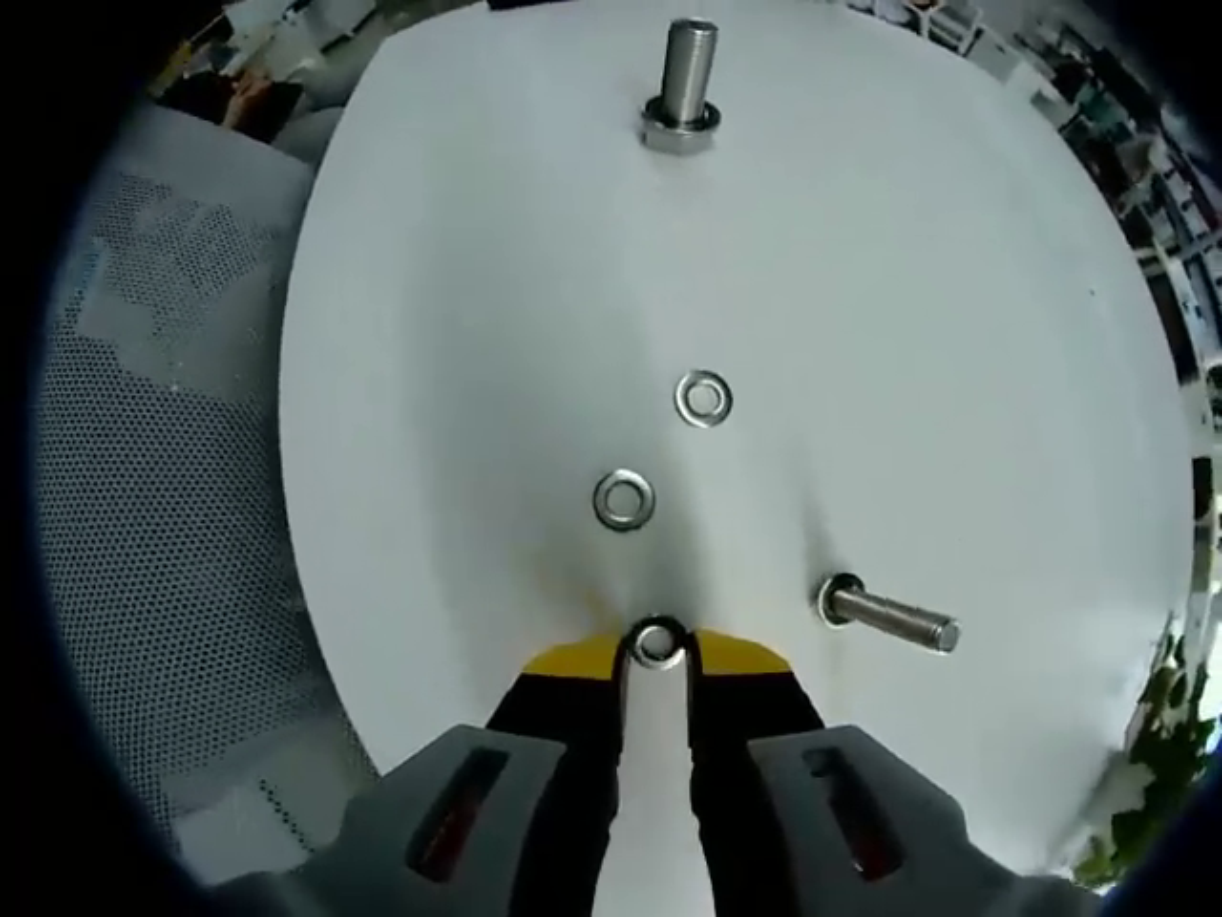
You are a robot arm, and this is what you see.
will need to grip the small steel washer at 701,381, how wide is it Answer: Approx. 19 millimeters
